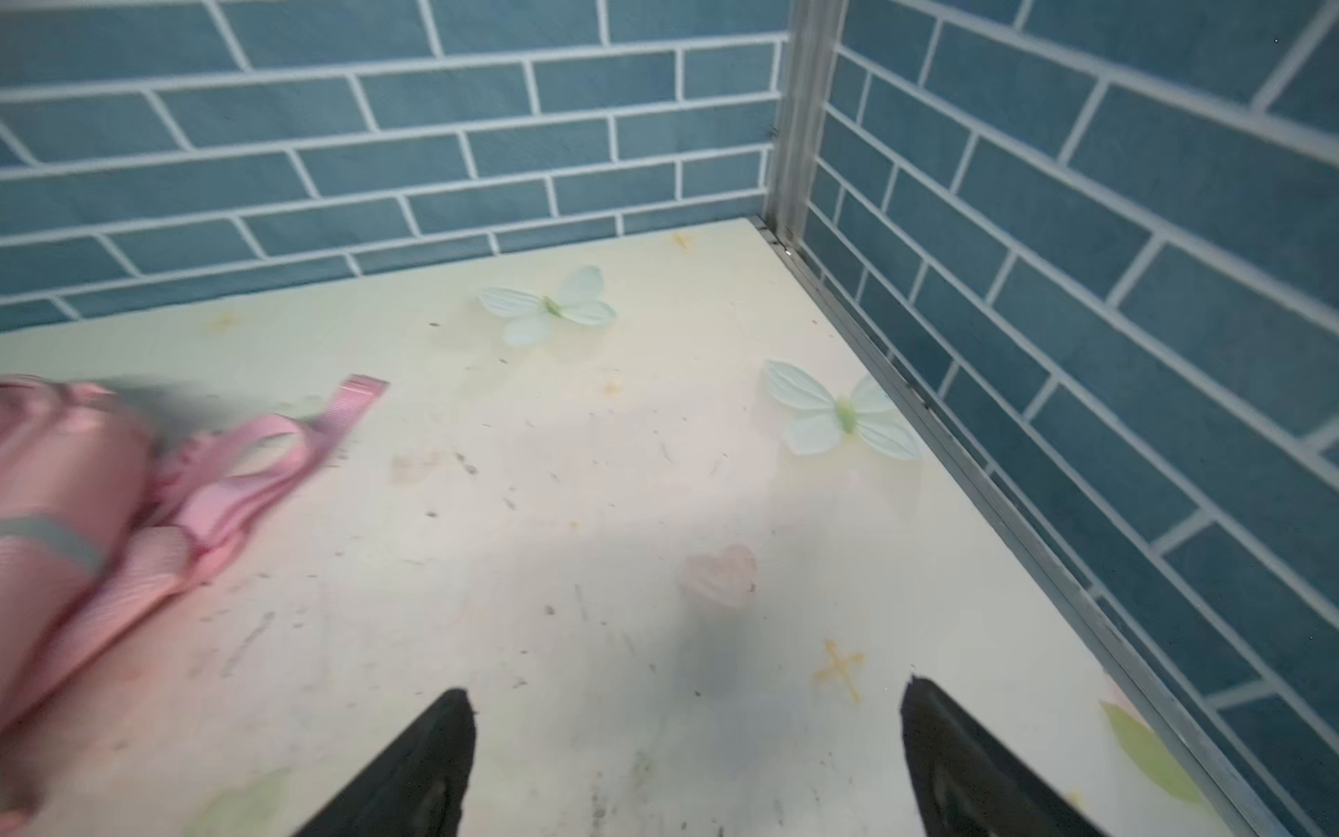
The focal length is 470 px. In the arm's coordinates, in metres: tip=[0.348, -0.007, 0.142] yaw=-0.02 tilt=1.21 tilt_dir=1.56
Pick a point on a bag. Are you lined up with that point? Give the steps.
Bag: pixel (127, 518)
Where the gripper would land if it went straight down: (685, 803)
Gap right in the picture ≈ -0.284 m
Gap up in the picture ≈ 0.112 m
Picture right, in the arm's axes = (cos(yaw), sin(yaw)) = (cos(-0.02), sin(-0.02)) = (1.000, -0.020)
Picture up, in the arm's axes = (-sin(yaw), cos(yaw)) = (0.020, 1.000)
Move = gap right * picture right + gap up * picture up = -0.284 * (1.000, -0.020) + 0.112 * (0.020, 1.000) = (-0.282, 0.118) m
Goal = tip + move = (0.348, -0.007) + (-0.282, 0.118) = (0.066, 0.111) m
Distance to move = sqrt((-0.282)^2 + 0.118^2) = 0.306 m
Lined up (within 0.02 m)? 0.306 >= 0.02, so no
